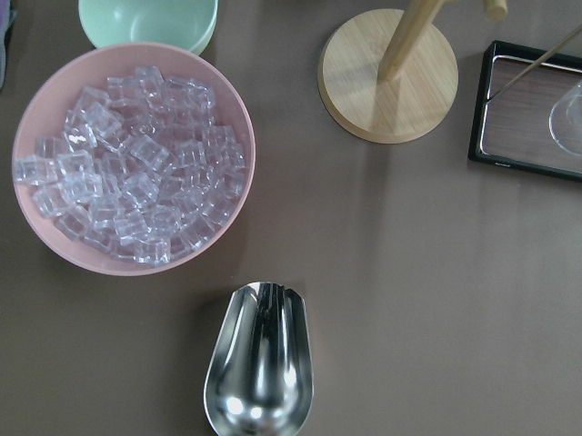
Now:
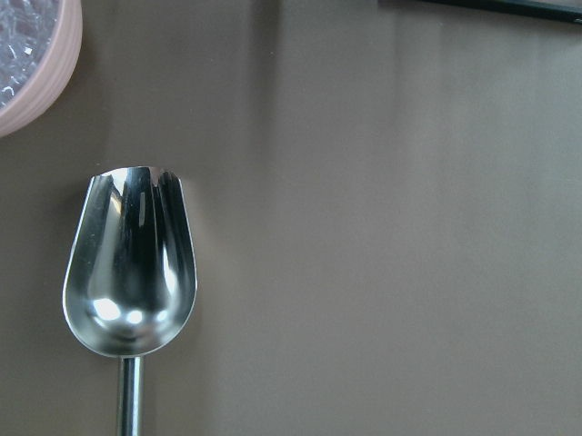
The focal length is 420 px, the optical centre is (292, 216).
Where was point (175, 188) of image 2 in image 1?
[297, 304]
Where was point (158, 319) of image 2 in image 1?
[275, 415]
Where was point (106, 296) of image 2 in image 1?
[235, 392]
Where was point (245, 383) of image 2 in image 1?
out of view
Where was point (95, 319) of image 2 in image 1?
[226, 415]
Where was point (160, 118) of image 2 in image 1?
[287, 243]
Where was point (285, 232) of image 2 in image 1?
[381, 348]
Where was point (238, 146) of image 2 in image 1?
[348, 272]
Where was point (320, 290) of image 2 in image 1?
[408, 402]
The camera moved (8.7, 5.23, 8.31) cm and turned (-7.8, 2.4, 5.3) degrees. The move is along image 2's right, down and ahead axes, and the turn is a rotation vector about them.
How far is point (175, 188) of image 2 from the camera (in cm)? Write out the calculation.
In image 1: (297, 304)
Lens distortion: small
With the camera's turn undone = (297, 304) rotated by (7.8, -2.4, -5.3) degrees = (285, 246)
Shift in x = 285 − 175 = 110 px
Pixels from centre = 285 − 292 = -7 px
Depth = (focal length × move right − pixels from centre × move ahead) ÷ shift = (420 × 8.7 − (-7) × 8.31) ÷ 110 = (3654 − (-58.17)) ÷ 110 = 3712.17 ÷ 110 = 33.7 cm
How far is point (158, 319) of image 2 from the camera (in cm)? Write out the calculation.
In image 1: (275, 415)
Lens distortion: small
With the camera's turn undone = (275, 415) rotated by (7.8, -2.4, -5.3) degrees = (274, 351)
Shift in x = 274 − 158 = 116 px
Pixels from centre = 274 − 292 = -18 px
Depth = (focal length × move right − pixels from centre × move ahead) ÷ shift = (420 × 8.7 − (-18) × 8.31) ÷ 116 = (3654 − (-149.58)) ÷ 116 = 3803.58 ÷ 116 = 32.8 cm
